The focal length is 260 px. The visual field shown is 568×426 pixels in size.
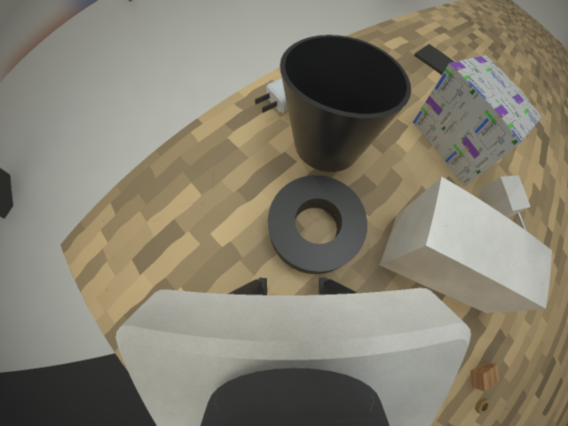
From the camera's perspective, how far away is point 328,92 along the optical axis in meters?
0.19

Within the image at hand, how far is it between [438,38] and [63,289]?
5.223ft

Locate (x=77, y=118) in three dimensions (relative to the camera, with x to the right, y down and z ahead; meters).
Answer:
(-1.376, -0.618, 1.223)

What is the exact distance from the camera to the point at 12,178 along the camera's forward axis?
1.09 m

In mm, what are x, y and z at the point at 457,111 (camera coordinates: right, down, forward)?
(143, -85, 166)

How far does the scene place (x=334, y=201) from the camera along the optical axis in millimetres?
173

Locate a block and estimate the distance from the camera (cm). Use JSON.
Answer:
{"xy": [469, 252], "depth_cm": 11.1}

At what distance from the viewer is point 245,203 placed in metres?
0.19

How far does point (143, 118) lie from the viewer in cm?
119.0

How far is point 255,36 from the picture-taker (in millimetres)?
1428

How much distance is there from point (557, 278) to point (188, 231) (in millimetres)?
395

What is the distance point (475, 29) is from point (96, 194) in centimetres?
154.8

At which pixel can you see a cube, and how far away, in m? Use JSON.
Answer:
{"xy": [485, 375], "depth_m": 0.126}

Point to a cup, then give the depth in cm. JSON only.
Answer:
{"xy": [341, 87], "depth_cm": 18.5}

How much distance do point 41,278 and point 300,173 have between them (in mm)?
1520

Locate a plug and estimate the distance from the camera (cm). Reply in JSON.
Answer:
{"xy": [274, 97], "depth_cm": 21.0}

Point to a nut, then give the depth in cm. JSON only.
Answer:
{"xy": [482, 406], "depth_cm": 12.5}

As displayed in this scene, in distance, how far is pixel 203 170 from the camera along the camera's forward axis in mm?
202

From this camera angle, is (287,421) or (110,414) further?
(110,414)

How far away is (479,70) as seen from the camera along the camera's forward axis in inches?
5.80

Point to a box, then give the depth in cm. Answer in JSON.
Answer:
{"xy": [475, 116], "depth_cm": 15.2}

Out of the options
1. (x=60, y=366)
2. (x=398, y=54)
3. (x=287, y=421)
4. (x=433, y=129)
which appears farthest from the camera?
(x=60, y=366)

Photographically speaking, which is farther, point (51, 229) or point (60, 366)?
point (51, 229)
